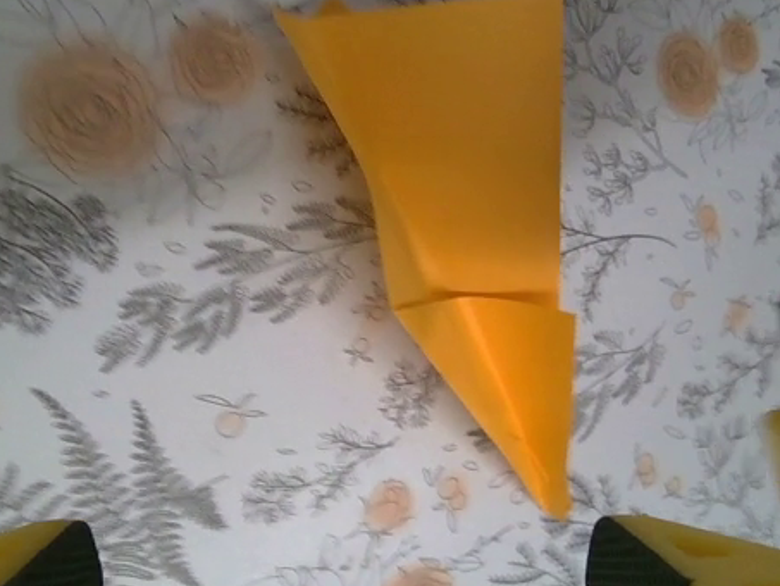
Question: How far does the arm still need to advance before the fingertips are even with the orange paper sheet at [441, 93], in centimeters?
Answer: About 15.4 cm along the axis.

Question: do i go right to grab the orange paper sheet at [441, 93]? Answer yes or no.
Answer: Yes

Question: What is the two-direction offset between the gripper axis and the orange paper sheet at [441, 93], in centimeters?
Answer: Go 3.3 cm to the right and 3.8 cm up.

